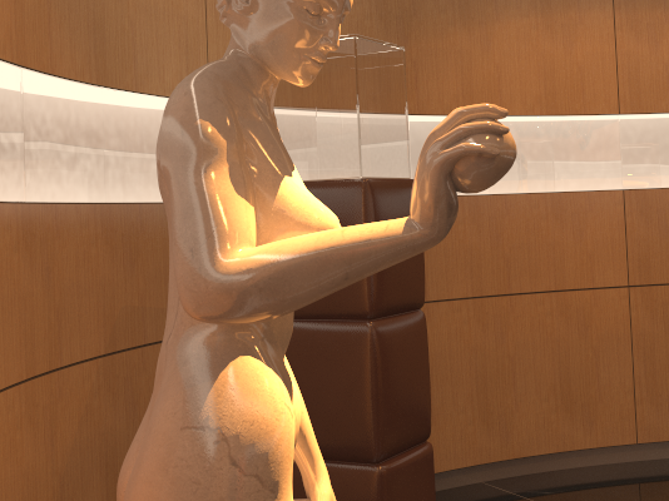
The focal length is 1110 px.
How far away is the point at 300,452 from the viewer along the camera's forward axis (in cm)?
182

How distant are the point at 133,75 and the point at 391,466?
1659mm

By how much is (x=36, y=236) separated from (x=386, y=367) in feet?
4.21

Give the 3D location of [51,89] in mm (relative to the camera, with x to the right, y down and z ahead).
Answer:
(-890, -506, 3451)

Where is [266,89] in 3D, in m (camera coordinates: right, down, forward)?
(-0.10, -0.24, 1.61)

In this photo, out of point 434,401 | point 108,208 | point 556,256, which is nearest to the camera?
point 108,208

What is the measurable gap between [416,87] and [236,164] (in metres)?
4.11

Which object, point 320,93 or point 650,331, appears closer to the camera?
point 320,93

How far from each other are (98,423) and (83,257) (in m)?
0.56

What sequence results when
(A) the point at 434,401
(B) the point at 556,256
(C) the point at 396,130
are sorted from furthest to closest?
(B) the point at 556,256, (A) the point at 434,401, (C) the point at 396,130

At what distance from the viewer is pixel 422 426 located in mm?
4118

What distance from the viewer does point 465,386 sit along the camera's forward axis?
5.61 metres

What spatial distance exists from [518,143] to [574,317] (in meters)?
0.96

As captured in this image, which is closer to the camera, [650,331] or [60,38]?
[60,38]

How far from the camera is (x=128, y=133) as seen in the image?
13.0 ft

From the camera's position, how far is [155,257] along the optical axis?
13.5 feet

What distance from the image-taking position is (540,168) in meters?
5.82

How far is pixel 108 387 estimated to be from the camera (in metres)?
3.78

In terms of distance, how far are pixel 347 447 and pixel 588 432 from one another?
2.44 m

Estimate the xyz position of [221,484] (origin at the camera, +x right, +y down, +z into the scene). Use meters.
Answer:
(-0.14, 0.28, 1.37)

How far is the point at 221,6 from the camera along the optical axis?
1599 millimetres

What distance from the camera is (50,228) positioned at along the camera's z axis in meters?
3.41

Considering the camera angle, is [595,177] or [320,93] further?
[595,177]
